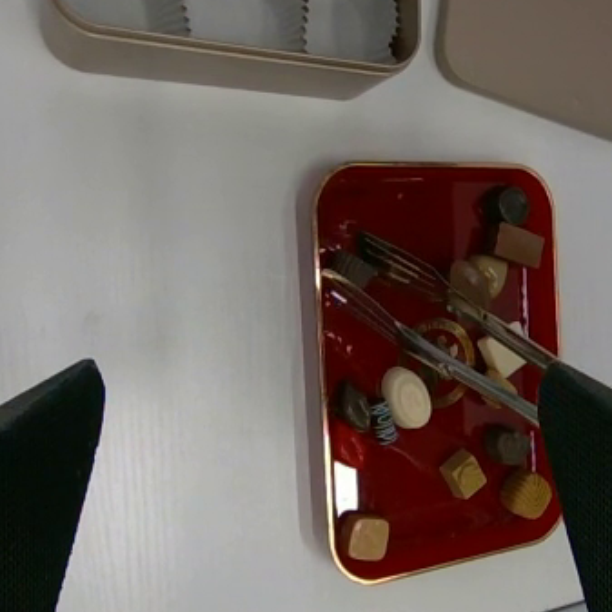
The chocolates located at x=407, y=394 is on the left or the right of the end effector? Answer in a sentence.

In this image, the chocolates located at x=407, y=394 sits on the gripper's right.

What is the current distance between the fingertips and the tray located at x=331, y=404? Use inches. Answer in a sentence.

The gap between the jaw tips and the tray located at x=331, y=404 is about 10.3 in.

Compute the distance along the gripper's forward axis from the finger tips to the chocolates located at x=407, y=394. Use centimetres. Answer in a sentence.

The along-axis distance from the fingertips to the chocolates located at x=407, y=394 works out to 14.0 cm.

